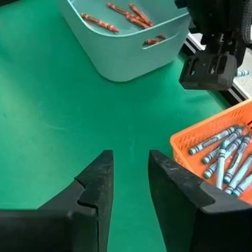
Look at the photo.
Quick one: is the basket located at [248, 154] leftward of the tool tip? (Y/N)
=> N
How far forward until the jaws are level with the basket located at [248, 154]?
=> Close to 191 millimeters.
